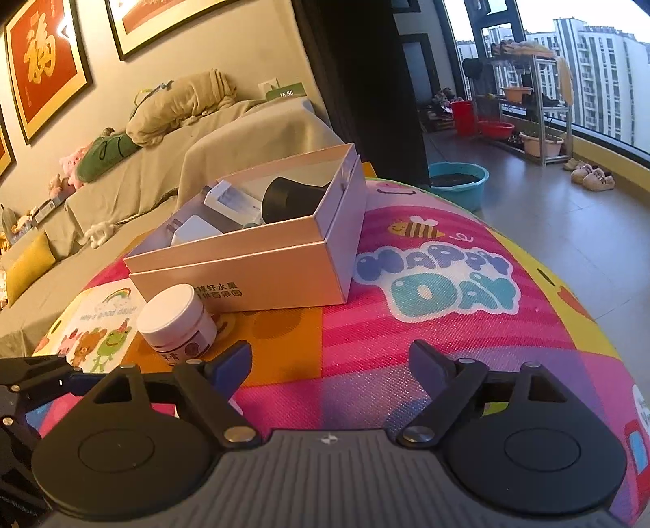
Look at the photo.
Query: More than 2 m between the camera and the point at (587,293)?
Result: no
